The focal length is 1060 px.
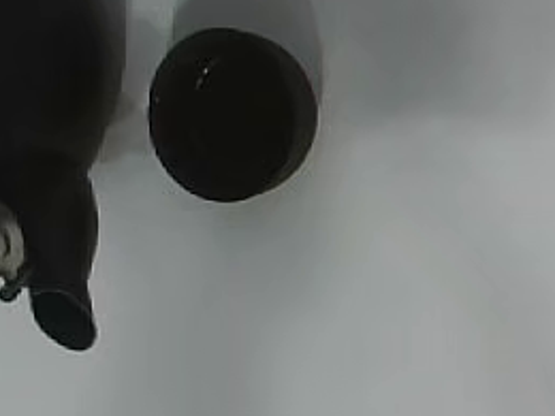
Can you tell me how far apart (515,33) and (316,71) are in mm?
63

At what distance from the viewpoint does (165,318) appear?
0.364 metres

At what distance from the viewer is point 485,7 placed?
0.311 meters

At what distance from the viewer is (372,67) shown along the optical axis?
12.85 inches

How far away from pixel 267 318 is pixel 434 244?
0.204 ft

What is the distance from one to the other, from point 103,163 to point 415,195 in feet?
0.358

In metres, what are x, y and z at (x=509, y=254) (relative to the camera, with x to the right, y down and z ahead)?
(0.069, 0.014, 0.314)

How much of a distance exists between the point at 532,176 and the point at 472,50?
0.041m

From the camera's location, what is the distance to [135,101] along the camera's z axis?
360 mm

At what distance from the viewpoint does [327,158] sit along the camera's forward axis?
0.335 metres

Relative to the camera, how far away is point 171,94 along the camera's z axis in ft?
1.057

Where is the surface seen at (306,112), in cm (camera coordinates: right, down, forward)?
(0.9, -2.9, 32.6)

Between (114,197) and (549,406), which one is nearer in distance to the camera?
(549,406)

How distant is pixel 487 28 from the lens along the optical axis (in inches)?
12.25

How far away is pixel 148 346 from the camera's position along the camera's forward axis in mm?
367

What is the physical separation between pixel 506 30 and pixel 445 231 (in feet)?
0.204

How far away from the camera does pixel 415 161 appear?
32.4 cm

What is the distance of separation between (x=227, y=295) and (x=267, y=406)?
0.128 feet

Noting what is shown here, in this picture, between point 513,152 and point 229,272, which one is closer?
point 513,152

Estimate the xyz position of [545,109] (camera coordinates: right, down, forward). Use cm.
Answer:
(7.8, -2.9, 30.6)
